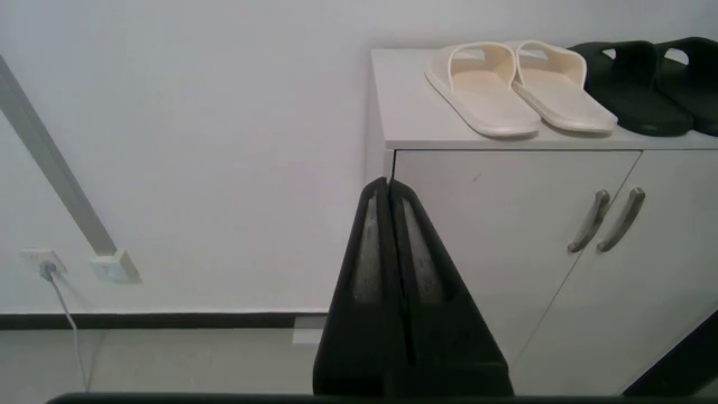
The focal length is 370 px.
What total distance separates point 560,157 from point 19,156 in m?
0.72

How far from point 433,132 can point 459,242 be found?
0.12 meters

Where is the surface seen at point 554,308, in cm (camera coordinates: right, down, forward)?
(24.6, 12.6, 44.7)

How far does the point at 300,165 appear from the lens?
0.57 metres

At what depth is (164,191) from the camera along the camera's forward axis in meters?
0.60

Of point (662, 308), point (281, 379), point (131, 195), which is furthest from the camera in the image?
point (281, 379)

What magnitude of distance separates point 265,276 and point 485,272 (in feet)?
1.56

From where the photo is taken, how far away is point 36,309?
0.78 metres

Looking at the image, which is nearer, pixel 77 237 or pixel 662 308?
pixel 662 308

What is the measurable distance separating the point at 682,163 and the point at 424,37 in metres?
0.31

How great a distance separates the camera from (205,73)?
0.48 metres

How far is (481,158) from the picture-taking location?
0.29 metres

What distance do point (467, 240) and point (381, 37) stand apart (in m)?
0.28

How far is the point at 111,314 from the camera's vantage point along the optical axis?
789 millimetres

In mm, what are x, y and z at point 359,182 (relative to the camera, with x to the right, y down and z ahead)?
(7, -39, 596)

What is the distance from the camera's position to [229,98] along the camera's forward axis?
50.5 centimetres

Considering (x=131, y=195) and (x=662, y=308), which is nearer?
(x=662, y=308)

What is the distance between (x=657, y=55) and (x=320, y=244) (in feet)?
1.75

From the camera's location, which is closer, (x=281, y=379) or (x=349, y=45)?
(x=349, y=45)

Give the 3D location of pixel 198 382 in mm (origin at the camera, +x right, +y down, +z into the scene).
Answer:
(-326, 365, 757)

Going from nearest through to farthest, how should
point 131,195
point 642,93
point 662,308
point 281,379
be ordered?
point 642,93, point 662,308, point 131,195, point 281,379

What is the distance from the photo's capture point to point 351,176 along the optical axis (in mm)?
590

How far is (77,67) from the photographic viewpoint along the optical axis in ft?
1.55
